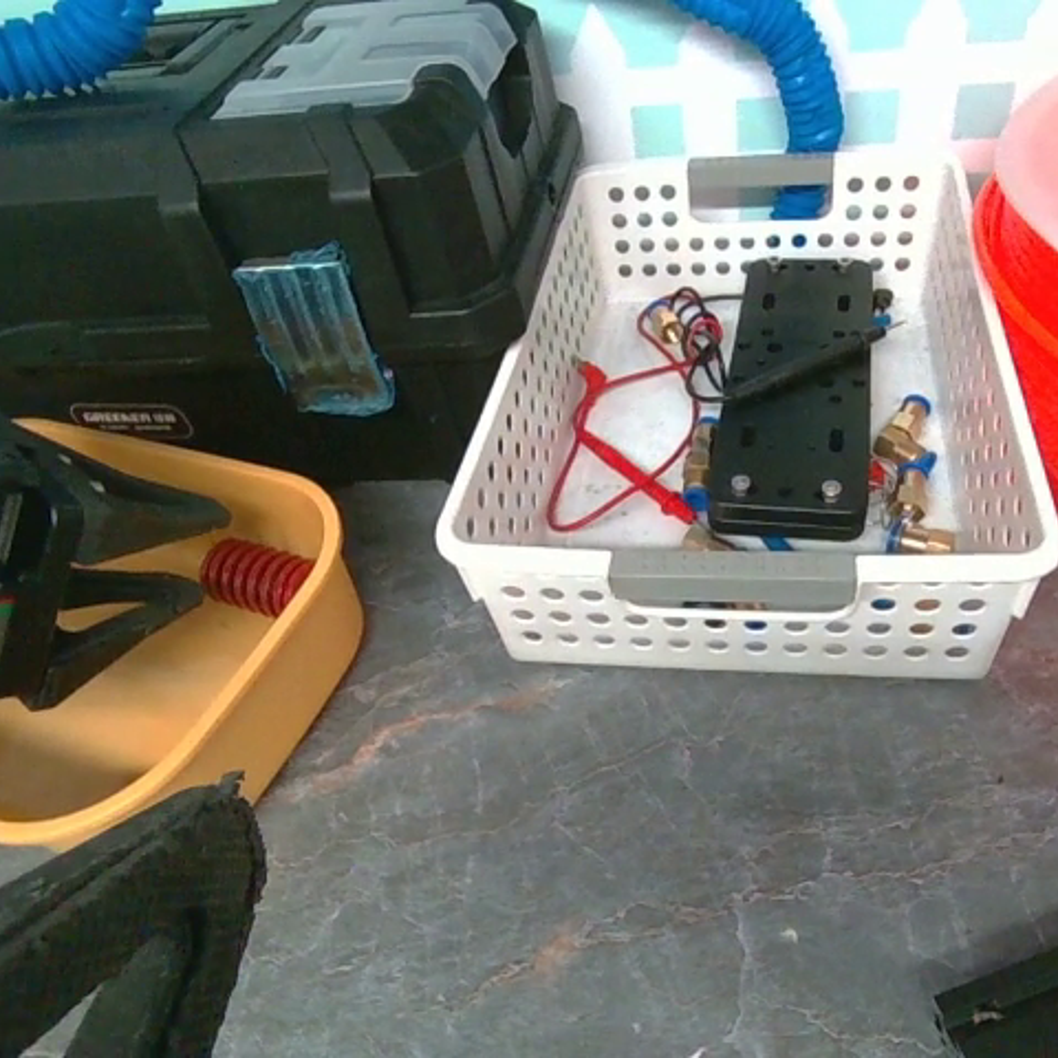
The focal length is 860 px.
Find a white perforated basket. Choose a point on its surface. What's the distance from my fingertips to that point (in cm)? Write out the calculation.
Where the fingertips would meet: pixel (641, 820), depth ≈ 9.6 cm
White perforated basket: pixel (750, 578), depth ≈ 27.1 cm
Forward = object depth − fingertip depth = 27.1 − 9.6 = 17.5 cm
Right of the fingertips ≈ 3.6 cm
Down from the fingertips ≈ -1.6 cm
Distance = √(forward² + right² + down²) = √(17.5² + 3.6² + (-1.6)²) = 17.9 cm
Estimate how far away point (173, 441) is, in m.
0.416
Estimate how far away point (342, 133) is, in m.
0.305
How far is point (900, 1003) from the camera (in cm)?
25.8
